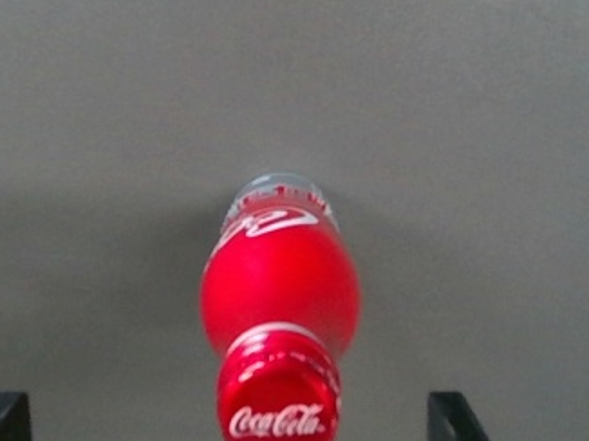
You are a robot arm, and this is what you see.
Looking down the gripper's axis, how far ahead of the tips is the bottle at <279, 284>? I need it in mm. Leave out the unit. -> 36
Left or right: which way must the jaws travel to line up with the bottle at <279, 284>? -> right
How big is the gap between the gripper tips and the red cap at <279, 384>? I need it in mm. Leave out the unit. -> 18
